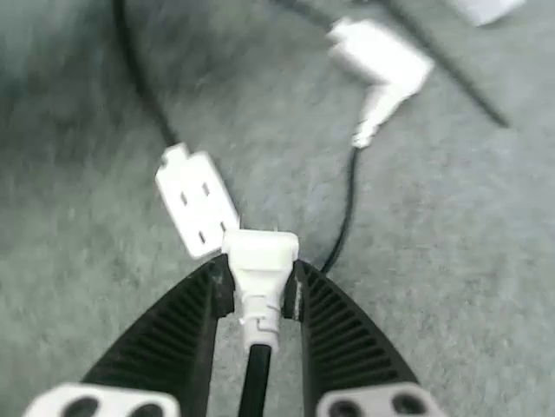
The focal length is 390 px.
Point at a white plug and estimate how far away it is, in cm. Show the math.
Position in the image: (199, 204)
Edge pixels: (168, 210), (222, 184)
Size in the image = sqrt((222 - 168)^2 + (210 - 184)^2) = 60 px
Physical size: about 3.0 cm
Distance from the camera = focal length * physical size / size in the image = 390 * 3.0 / 60 = 19.5 cm
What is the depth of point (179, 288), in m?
0.111
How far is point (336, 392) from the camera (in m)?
0.079
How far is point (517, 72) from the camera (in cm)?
27.7
